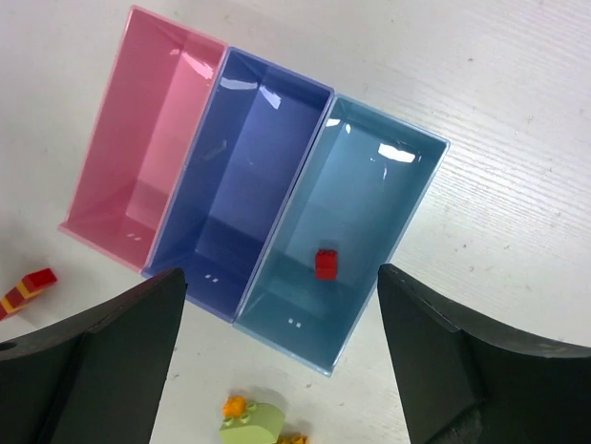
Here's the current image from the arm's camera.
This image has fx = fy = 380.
[INFO] camera range to point <571, 172>: 271mm
[INFO] lens-to-point <200, 75> distance: 313mm
[INFO] point <404, 84> depth value: 285mm
[INFO] spatial distance point <256, 133> to point <481, 336>: 261mm
[INFO] farthest of point <256, 133> and point <73, 412>: Point <256, 133>
[INFO] 3D dist point <200, 75> to point <571, 172>: 295mm
[INFO] point <491, 182> camera distance: 282mm
[INFO] point <481, 336> z-depth: 76mm
